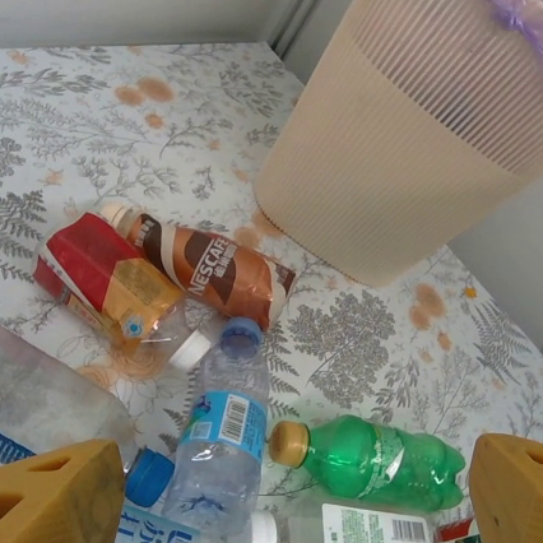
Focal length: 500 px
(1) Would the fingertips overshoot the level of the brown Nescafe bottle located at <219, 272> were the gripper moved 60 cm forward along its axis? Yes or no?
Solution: Yes
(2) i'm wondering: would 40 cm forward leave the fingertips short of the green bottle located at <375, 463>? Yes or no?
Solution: No
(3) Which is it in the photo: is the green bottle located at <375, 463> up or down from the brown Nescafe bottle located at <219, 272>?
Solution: Down
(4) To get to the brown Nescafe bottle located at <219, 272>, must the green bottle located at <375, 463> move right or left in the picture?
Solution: Left
